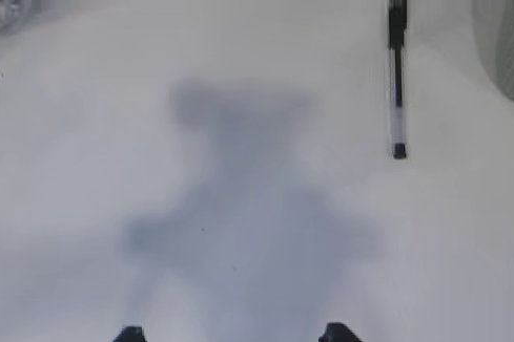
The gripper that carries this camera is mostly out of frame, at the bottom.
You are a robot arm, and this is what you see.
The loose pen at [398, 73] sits 31.0 centimeters from the gripper's fingertips.
